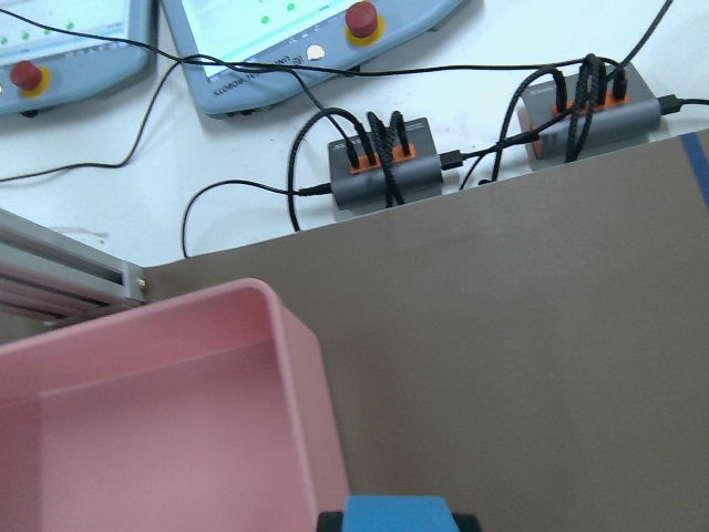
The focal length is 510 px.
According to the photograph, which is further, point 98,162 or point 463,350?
point 98,162

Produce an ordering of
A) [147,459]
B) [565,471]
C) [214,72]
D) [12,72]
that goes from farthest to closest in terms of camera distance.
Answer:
1. [12,72]
2. [214,72]
3. [147,459]
4. [565,471]

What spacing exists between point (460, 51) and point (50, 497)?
487 mm

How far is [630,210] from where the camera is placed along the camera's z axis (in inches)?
12.31

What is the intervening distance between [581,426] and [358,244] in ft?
0.562

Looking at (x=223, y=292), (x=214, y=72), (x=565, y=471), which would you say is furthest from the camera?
(x=214, y=72)

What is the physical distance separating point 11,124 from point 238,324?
0.474 metres

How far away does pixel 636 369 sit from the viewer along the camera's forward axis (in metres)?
0.290

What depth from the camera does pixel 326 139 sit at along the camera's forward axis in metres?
0.491

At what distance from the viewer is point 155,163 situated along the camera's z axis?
526 millimetres

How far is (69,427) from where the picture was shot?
34.8 cm

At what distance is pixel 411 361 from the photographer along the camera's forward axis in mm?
315

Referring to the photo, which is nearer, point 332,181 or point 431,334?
point 431,334

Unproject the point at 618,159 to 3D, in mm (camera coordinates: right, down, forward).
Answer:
(165, -66, 322)

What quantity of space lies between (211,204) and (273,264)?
0.591ft

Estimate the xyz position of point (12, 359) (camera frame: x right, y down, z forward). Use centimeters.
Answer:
(-18.3, 5.1, 27.2)

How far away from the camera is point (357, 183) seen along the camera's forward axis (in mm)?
432

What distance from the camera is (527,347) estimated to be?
30.4cm

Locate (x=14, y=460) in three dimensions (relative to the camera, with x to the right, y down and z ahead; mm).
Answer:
(-234, 135, 350)

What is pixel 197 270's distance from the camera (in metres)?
0.358

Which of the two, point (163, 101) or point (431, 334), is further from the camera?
point (163, 101)

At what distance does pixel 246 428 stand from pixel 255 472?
0.027m

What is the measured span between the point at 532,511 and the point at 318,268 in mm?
191
